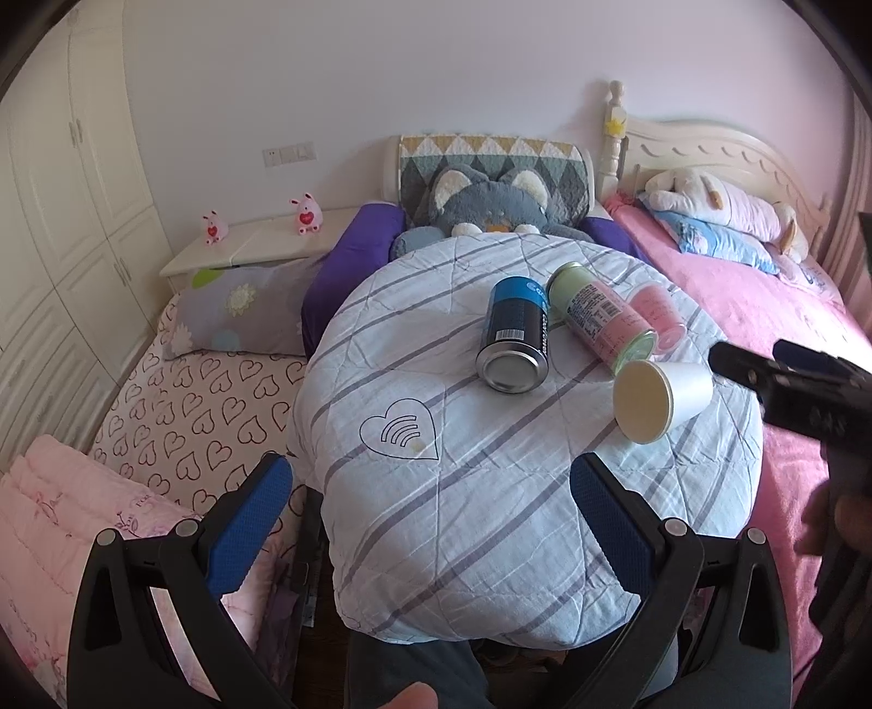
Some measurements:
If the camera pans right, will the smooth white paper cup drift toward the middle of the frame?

Yes

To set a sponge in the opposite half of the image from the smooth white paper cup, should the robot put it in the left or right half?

Left

